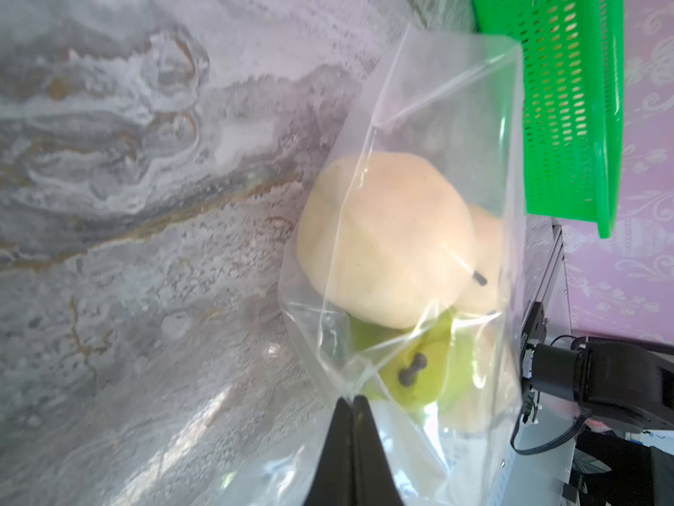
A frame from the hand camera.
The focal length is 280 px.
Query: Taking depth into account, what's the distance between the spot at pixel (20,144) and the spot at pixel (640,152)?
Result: 70.5 cm
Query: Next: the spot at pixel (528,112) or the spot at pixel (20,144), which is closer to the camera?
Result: The spot at pixel (20,144)
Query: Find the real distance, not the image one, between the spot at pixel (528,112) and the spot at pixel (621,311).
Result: 55.9 cm
